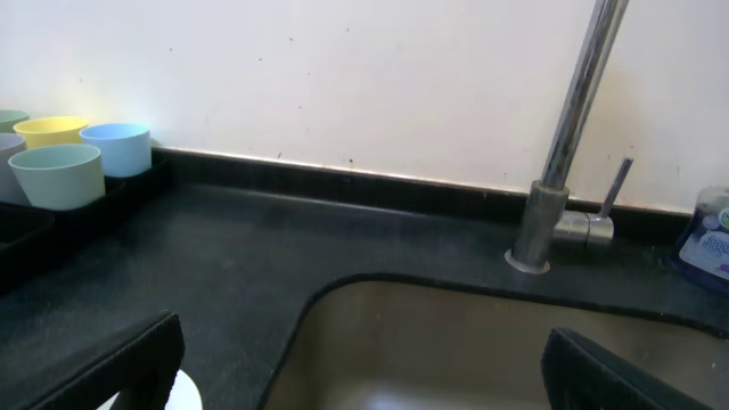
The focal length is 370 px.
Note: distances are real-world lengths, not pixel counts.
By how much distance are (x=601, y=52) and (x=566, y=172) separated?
10.7cm

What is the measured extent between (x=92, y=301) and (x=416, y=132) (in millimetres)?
378

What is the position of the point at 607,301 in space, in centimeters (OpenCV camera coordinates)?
(23.9, 9.0, 36.1)

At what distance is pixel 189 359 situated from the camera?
0.271 m

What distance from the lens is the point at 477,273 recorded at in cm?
38.8

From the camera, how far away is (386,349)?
0.330 meters

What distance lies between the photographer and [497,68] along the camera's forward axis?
0.422 meters

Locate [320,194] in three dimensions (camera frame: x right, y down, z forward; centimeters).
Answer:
(-5.7, -2.0, 50.6)

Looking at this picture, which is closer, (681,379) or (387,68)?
(681,379)

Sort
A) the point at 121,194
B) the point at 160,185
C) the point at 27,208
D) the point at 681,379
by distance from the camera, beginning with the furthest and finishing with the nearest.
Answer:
the point at 160,185, the point at 121,194, the point at 27,208, the point at 681,379

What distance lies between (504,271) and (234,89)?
1.285 ft

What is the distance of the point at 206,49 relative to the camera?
459 mm

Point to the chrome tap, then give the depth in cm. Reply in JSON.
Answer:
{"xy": [570, 137], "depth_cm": 34.0}

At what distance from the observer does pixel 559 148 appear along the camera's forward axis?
34.9cm

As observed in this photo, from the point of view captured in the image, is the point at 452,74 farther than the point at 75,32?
No

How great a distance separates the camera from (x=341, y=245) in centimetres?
42.0

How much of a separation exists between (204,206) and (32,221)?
0.168 metres

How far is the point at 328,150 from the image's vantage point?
495 millimetres
